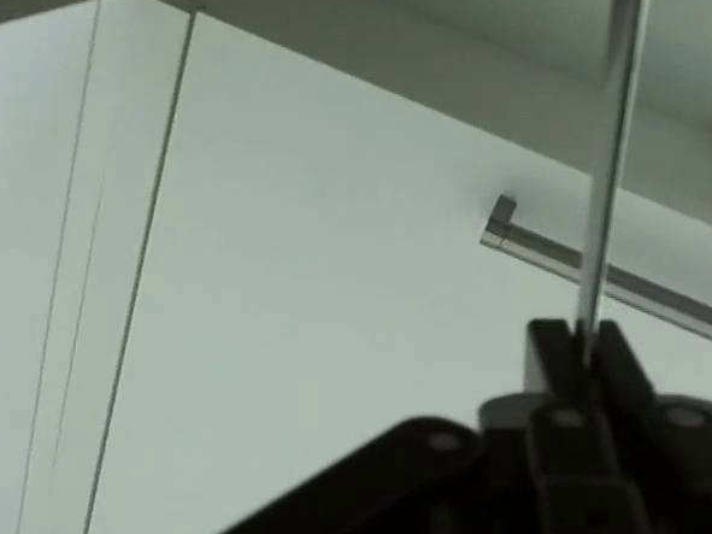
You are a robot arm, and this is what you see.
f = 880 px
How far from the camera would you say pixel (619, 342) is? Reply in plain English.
The range from the camera to pixel (619, 342) is 0.14 m.

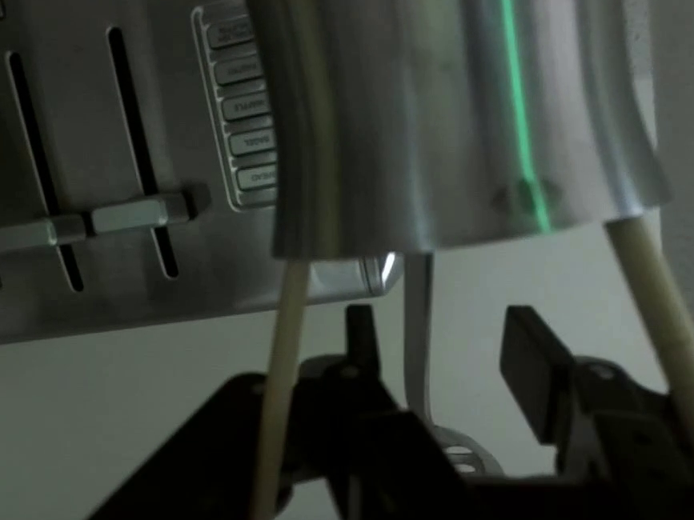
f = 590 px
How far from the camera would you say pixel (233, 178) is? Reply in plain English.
The range from the camera to pixel (233, 178) is 0.24 m.

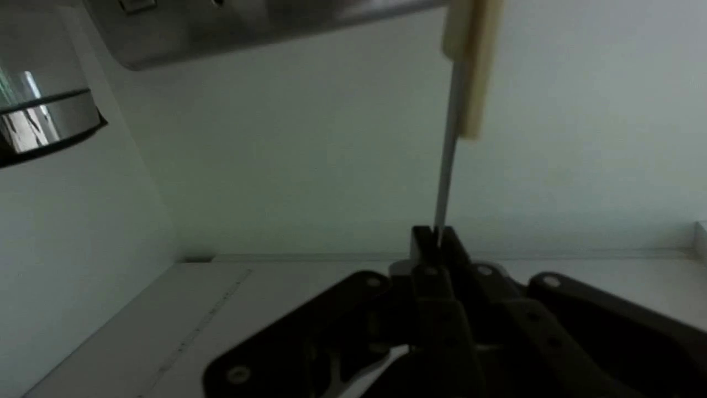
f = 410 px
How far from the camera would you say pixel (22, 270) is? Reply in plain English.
The range from the camera to pixel (22, 270) is 0.47 m.

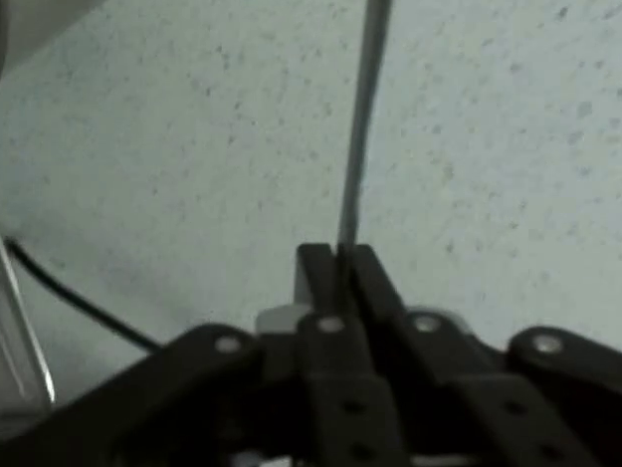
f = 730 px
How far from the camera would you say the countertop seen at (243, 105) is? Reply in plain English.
The range from the camera to the countertop seen at (243, 105) is 0.30 m.

